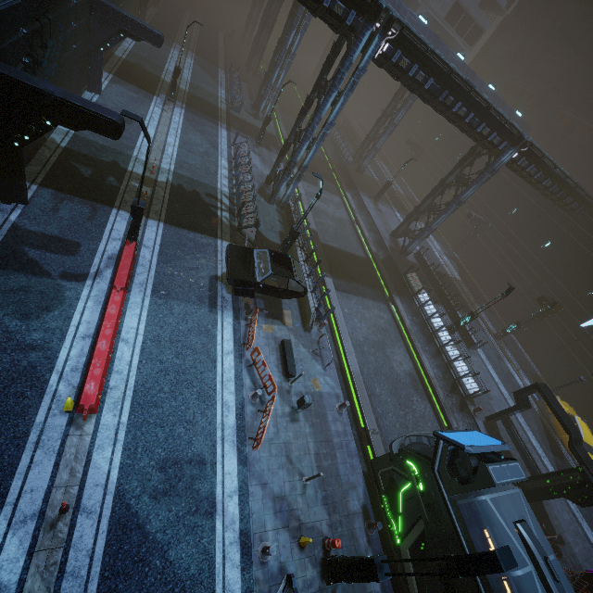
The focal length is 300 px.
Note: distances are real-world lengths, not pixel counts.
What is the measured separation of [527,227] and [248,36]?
5276cm

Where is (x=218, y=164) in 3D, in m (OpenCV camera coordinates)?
(-5.66, -9.54, 21.42)

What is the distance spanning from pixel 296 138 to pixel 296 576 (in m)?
21.6

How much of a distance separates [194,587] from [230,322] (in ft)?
28.1

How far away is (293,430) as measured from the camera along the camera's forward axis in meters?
11.8

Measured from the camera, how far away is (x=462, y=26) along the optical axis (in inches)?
1897

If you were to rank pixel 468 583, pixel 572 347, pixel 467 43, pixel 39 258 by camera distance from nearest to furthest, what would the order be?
pixel 468 583 < pixel 39 258 < pixel 572 347 < pixel 467 43

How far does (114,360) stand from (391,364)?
50.8 feet

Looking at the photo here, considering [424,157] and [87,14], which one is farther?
[424,157]

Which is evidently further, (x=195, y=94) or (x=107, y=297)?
(x=195, y=94)

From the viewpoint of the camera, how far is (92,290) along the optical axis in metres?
11.1

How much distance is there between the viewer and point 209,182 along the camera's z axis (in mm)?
19438

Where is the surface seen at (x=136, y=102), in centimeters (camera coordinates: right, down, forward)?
(-1133, -1376, 2102)

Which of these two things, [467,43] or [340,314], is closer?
[340,314]

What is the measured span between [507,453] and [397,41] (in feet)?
78.2

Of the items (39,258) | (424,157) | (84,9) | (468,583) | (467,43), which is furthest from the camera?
(467,43)

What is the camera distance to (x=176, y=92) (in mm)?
25266

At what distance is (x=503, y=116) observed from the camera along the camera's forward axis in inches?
795

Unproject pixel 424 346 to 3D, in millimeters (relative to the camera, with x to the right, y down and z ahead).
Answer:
(9380, 3691, 21672)

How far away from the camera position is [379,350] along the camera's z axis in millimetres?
19406

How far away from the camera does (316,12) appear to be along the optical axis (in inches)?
559

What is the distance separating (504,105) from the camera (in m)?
33.6

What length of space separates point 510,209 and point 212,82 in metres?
35.1
